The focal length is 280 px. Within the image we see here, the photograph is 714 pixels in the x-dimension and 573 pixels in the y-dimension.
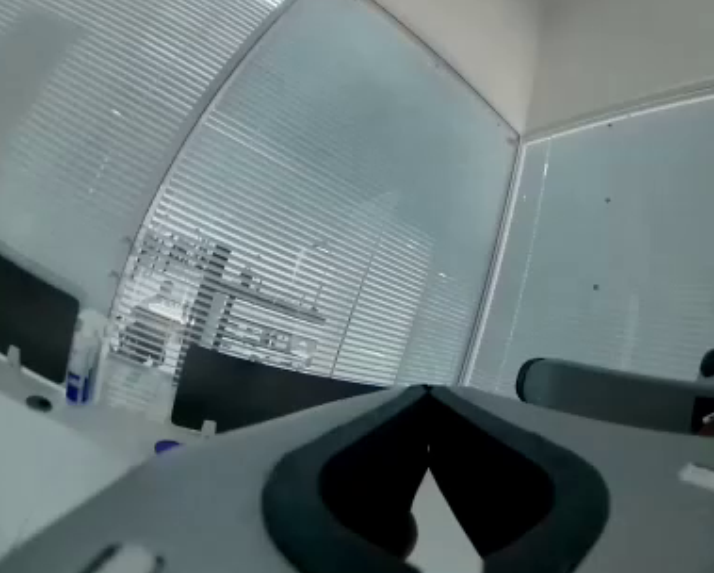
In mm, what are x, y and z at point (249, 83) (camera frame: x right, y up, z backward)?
(-334, 557, -696)

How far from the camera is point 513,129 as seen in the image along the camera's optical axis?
1.123m

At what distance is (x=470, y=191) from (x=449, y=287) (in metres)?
0.409

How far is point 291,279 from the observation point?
824mm

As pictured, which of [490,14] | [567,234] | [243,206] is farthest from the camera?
[490,14]

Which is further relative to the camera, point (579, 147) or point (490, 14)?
point (490, 14)

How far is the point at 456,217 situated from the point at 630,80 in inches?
41.18

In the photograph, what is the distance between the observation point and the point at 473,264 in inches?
43.13

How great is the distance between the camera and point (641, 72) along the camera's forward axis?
2.012ft

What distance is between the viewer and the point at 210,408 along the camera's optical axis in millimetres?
736

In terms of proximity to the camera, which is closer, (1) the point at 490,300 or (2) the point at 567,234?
(2) the point at 567,234

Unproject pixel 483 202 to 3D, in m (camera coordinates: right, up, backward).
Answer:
(0.527, 0.355, -1.083)

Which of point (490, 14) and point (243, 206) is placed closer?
point (243, 206)

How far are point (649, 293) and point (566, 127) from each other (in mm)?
859

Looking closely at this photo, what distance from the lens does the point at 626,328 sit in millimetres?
610

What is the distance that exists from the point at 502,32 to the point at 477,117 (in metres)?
0.662

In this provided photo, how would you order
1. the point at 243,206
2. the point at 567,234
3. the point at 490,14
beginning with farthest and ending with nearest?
the point at 490,14 → the point at 567,234 → the point at 243,206

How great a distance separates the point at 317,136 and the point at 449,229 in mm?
577

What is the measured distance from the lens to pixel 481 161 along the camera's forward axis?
3.464 ft

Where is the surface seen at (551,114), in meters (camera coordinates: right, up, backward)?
(0.920, 0.849, -1.018)

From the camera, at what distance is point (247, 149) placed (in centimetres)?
73.0

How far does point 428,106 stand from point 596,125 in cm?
74.7

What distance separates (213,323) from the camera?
0.756m
